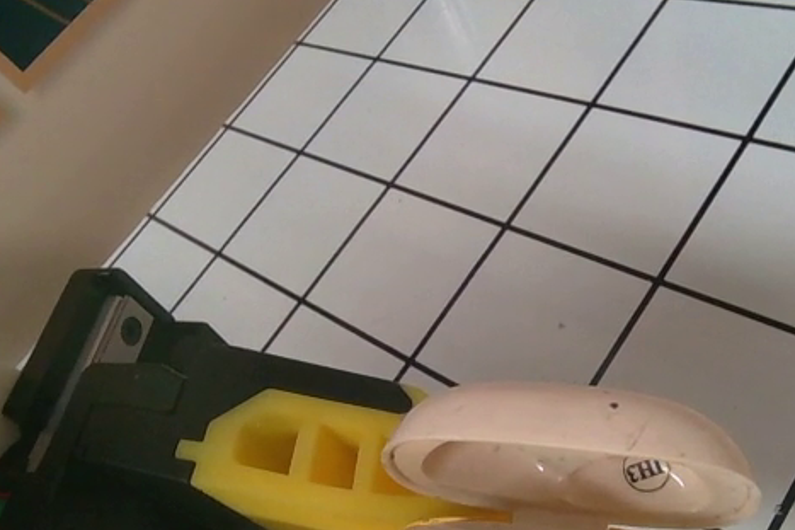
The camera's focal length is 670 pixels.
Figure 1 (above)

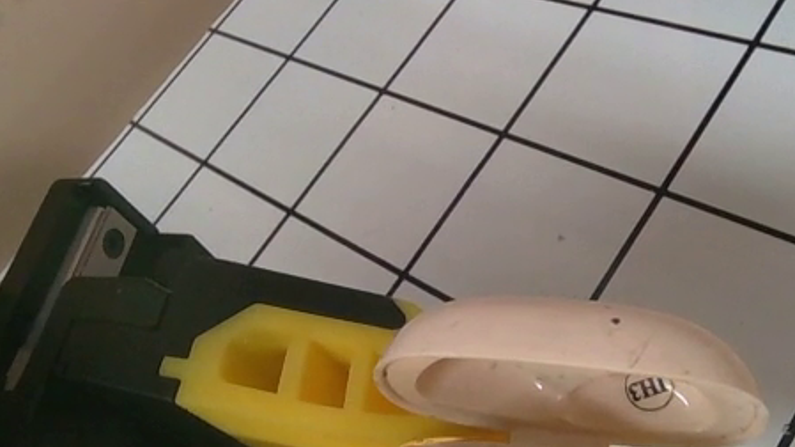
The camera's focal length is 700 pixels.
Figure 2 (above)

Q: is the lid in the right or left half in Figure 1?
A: right
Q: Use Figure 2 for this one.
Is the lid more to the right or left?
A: right
